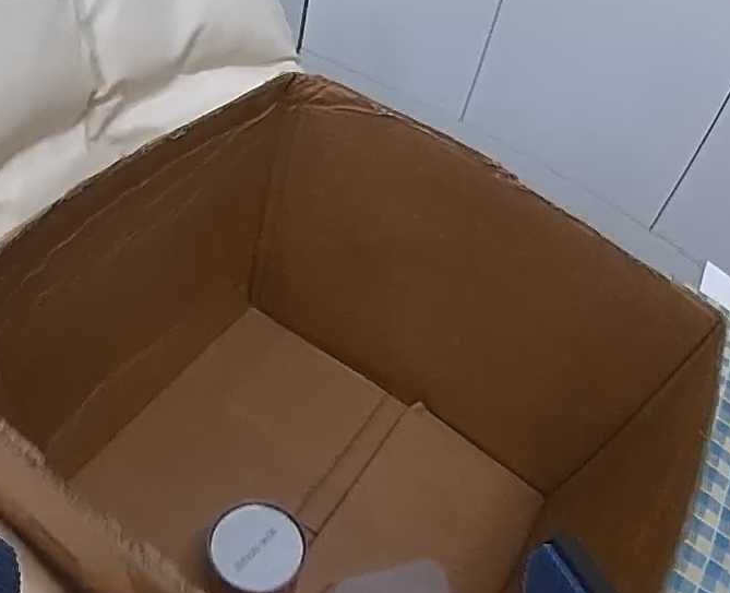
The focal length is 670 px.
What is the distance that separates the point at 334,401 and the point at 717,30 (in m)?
1.063

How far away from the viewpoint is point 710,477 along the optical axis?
0.506 metres

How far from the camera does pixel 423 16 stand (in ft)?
4.521

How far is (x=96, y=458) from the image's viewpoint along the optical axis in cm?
43.4

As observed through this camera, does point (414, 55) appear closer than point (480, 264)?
No

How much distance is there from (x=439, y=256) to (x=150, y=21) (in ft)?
0.905

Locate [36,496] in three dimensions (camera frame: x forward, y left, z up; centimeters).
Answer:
(22.7, 12.4, -7.5)

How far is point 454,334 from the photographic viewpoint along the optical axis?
1.517 feet

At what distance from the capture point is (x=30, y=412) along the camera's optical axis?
13.56 inches

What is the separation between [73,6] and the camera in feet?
1.356

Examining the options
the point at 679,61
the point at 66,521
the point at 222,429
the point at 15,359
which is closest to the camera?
the point at 66,521

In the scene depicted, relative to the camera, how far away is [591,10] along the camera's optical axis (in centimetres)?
118.0

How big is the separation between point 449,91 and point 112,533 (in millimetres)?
1408

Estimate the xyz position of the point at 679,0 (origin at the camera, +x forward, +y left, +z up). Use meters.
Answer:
(1.076, -0.598, 0.554)

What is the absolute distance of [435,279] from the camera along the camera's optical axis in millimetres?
445

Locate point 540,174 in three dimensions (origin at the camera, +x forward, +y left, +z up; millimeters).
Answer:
(1473, -399, 277)

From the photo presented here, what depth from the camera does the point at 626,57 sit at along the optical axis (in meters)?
1.204

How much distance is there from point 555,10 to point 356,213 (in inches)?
39.73

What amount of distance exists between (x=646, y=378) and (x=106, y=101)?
1.405ft

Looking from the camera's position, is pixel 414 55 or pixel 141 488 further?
pixel 414 55

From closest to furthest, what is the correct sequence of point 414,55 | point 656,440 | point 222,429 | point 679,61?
point 656,440 → point 222,429 → point 679,61 → point 414,55

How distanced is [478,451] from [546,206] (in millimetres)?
216

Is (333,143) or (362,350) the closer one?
(333,143)
